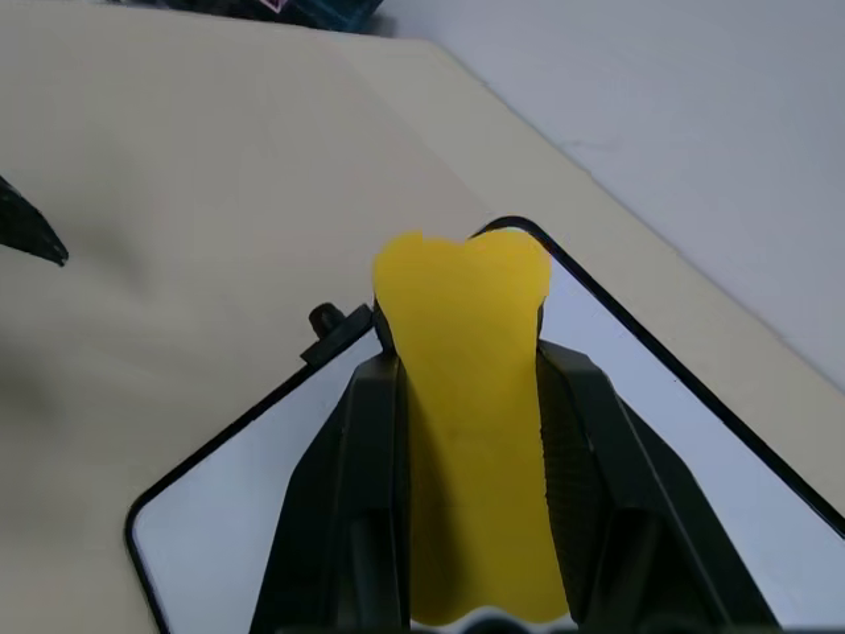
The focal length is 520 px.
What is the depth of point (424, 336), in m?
0.093
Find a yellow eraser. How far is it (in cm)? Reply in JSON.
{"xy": [465, 435], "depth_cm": 9.1}
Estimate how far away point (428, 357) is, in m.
0.092
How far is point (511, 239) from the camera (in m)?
0.100
